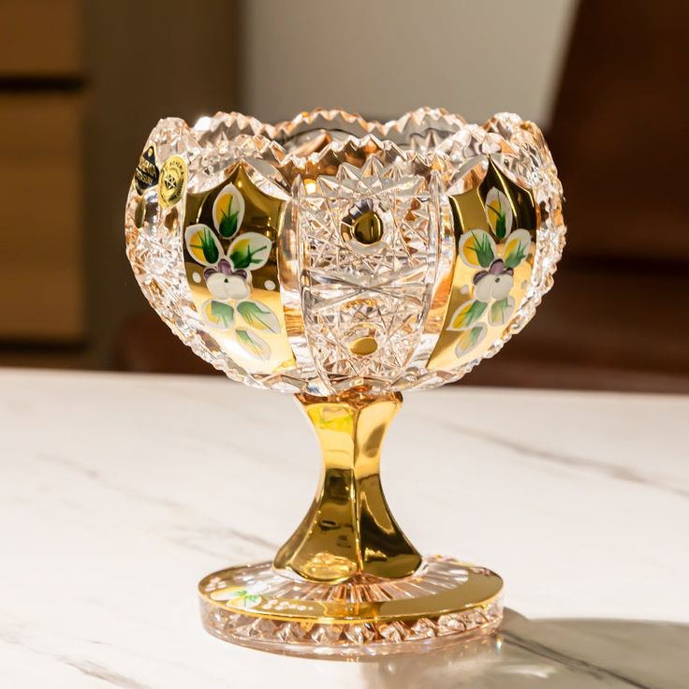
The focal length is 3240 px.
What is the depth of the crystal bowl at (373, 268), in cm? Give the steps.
Endpoints: (124, 246), (566, 235)
Physical size ≈ 13.9 cm
Size in the image = √((566 - 124)² + (246 - 235)²) = 442 px
Depth = focal length × physical size / size in the image = 3240 × 13.9 / 442 = 101.9 cm
